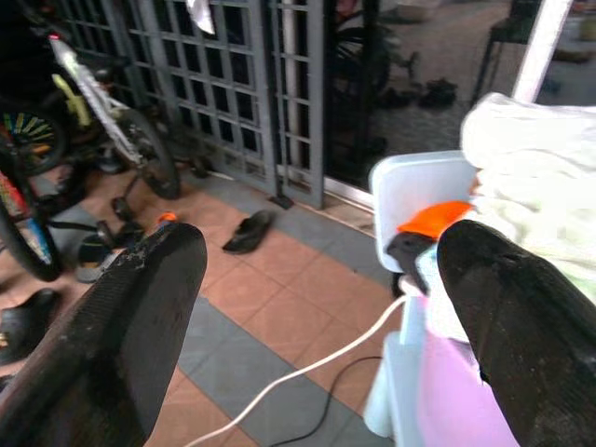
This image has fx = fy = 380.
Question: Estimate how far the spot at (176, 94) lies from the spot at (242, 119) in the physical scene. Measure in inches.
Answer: 14.0 in

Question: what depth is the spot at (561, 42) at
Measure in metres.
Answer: 0.806 m

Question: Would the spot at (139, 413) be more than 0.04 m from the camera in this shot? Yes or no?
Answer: yes

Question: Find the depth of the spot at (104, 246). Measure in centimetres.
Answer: 123.4 cm

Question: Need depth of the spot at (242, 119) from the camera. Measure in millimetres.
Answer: 1348 mm

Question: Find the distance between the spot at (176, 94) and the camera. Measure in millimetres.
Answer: 1502 mm

